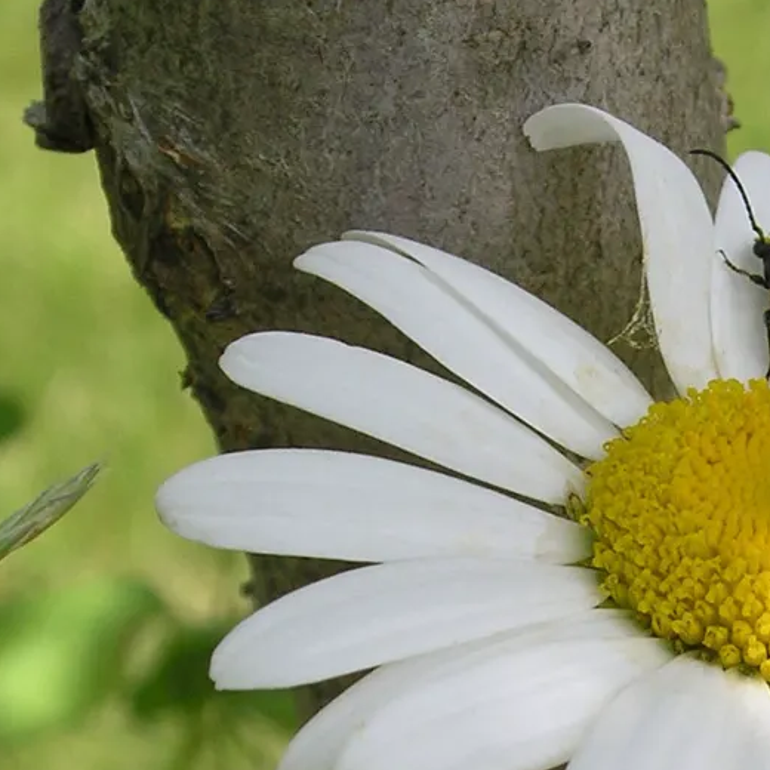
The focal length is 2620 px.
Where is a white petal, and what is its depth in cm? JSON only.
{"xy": [356, 513], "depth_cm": 9.6}
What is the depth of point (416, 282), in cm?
10.1
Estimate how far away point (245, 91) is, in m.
0.102
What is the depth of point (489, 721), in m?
0.092
